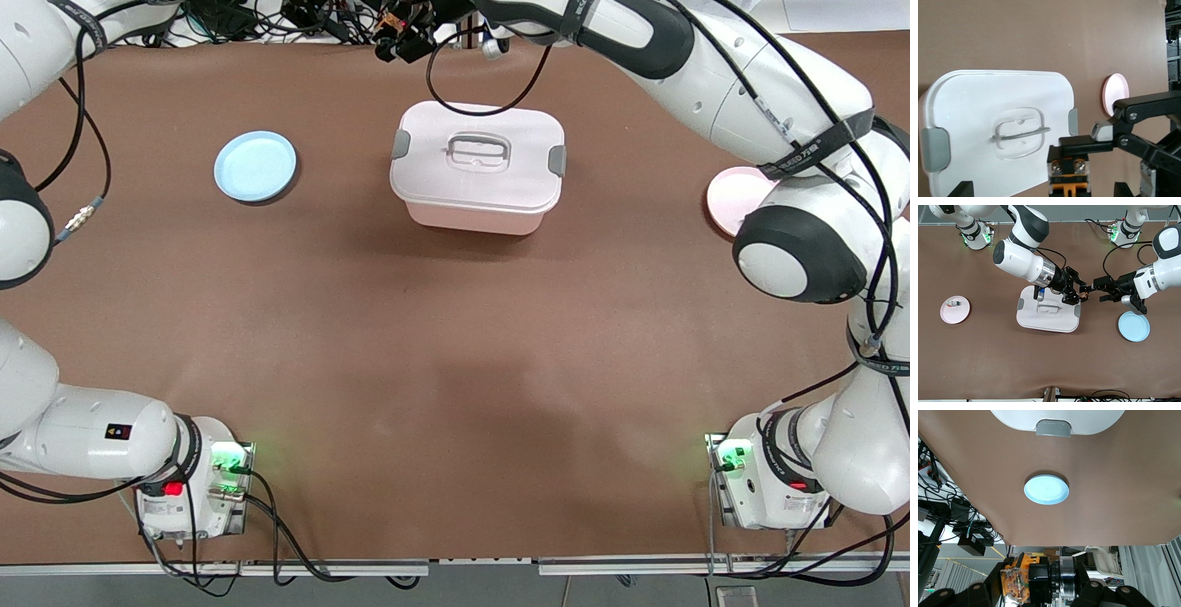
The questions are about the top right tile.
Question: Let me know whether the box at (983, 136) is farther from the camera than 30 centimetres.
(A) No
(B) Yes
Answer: B

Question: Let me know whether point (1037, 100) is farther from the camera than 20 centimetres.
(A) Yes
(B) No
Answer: A

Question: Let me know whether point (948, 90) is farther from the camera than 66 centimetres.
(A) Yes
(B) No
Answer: B

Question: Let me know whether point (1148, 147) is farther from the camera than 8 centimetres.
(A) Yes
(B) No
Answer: A

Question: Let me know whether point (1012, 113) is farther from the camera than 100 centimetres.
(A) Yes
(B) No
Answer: B

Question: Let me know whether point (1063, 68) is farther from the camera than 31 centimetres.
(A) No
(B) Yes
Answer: B

